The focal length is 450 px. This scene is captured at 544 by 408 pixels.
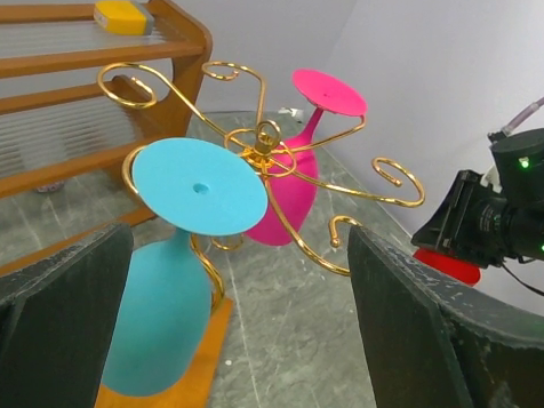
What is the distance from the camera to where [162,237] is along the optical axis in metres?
0.658

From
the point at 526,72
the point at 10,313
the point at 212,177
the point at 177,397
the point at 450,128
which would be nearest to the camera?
the point at 10,313

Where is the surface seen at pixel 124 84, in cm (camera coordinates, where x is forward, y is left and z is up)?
(60.7, 20.6, 16.7)

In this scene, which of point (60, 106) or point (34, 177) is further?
point (60, 106)

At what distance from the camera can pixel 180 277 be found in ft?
0.900

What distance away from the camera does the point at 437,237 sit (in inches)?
21.26

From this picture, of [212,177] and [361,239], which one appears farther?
[212,177]

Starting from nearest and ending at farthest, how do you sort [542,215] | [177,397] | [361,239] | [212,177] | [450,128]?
[361,239] → [212,177] → [542,215] → [177,397] → [450,128]

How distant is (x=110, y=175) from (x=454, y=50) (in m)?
0.649

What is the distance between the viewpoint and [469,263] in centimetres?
52.7

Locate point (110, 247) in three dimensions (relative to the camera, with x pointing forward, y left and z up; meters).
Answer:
(0.127, 0.046, -0.012)

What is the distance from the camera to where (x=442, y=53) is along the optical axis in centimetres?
83.2

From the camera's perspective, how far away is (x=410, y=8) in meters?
0.863

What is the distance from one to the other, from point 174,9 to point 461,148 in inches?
23.28

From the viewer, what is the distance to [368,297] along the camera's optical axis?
126 millimetres

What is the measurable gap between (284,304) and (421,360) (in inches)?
22.51

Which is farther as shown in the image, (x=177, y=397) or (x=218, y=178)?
(x=177, y=397)

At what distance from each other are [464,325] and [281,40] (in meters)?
0.921

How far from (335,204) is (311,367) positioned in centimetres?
36.3

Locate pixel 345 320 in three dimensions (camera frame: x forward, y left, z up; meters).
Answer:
(0.673, -0.108, -0.171)

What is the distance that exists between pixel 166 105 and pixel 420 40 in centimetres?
55.3

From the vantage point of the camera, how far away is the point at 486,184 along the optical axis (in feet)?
1.662

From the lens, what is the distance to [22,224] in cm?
58.3
